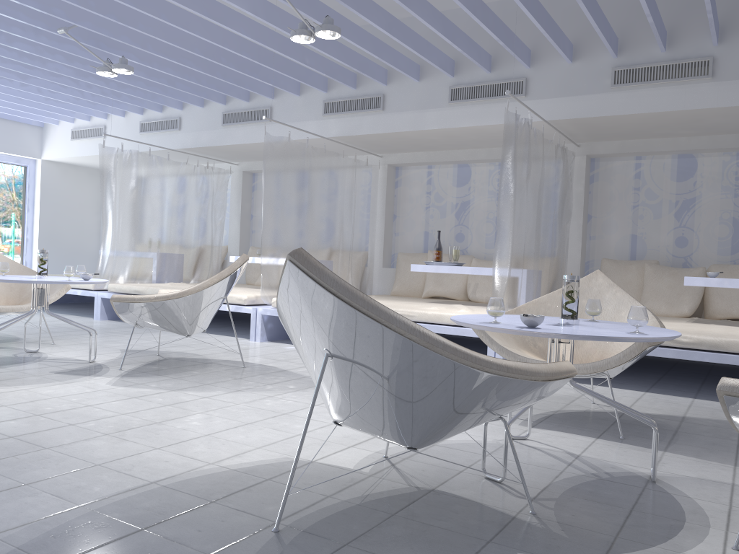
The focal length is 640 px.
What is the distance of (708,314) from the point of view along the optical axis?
18.0 ft

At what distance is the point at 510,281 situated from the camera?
4734mm

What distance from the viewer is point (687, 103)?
15.7ft

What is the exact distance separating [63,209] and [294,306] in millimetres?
8790

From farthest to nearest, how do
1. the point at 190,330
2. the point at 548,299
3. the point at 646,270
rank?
the point at 646,270 → the point at 190,330 → the point at 548,299

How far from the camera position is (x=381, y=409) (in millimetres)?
1772

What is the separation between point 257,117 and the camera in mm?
6977

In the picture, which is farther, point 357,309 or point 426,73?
point 426,73

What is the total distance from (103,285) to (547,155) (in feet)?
15.5

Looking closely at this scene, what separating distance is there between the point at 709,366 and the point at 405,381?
15.6 feet

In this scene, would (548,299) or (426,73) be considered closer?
(548,299)

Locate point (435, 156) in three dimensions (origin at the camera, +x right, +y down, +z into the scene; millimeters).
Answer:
(720, -1318, 6977)

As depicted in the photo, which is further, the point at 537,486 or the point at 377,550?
the point at 537,486

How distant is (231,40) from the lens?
210 inches

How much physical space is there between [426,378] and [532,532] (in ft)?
1.85

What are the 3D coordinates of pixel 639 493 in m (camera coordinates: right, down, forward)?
(0.91, 0.73, 2.15)

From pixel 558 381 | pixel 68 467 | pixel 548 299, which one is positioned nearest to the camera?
pixel 558 381

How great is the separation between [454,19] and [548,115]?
4.27ft

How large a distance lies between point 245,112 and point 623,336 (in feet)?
19.2

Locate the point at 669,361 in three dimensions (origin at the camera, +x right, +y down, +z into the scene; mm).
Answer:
(2666, 748, 5690)

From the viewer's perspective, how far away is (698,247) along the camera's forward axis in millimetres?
5815

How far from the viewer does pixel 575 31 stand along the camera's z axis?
5.22m

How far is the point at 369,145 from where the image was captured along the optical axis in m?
6.83
